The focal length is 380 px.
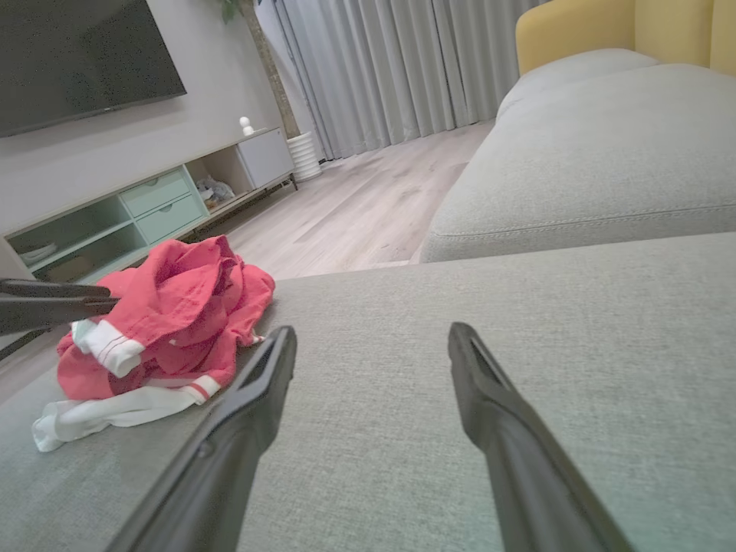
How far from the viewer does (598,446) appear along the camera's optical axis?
141 mm

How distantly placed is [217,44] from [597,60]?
8.505ft

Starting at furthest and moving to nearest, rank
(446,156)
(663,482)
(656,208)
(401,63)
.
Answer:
(401,63) > (446,156) > (656,208) > (663,482)

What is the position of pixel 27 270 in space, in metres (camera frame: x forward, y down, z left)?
(1.537, -0.026, 1.420)

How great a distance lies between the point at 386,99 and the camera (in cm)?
352.8

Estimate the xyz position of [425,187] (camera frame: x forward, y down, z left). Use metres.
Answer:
(2.013, -0.459, -0.297)

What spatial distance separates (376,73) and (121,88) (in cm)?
206.6

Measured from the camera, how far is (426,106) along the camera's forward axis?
342.3 centimetres

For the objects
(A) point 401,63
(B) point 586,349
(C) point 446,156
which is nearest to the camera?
(B) point 586,349

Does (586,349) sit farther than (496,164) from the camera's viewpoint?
No

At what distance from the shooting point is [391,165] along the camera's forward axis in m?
2.775

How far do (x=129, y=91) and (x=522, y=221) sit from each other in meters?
2.549

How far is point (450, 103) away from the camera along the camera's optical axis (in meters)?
3.336

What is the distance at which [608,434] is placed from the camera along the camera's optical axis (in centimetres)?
14.4

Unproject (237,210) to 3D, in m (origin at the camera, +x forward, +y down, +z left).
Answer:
(3.038, -0.516, 1.036)

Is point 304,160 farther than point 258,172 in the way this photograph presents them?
Yes

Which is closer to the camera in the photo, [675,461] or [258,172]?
[675,461]

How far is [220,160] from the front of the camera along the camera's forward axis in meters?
2.644

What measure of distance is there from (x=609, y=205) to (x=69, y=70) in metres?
2.545

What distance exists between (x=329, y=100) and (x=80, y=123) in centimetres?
221.0

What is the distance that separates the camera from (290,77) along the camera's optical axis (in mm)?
3637

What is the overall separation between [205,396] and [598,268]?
28.0 centimetres

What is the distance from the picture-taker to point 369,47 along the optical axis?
3.373 m
